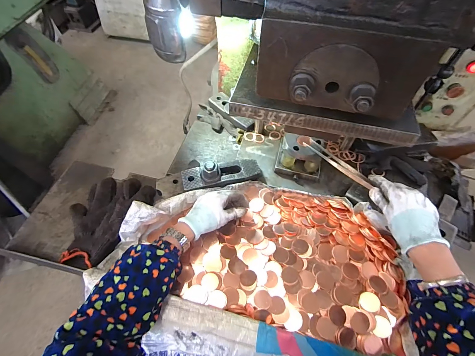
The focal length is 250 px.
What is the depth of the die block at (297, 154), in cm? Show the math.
Opposite edges: (277, 153), (321, 163)
Physical size ≈ 9.9 cm
Apparent size = √((321 − 277)² + (163 − 153)²) = 45 px
Depth = focal length × physical size / apparent size = 250 × 9.9 / 45 = 55.0 cm
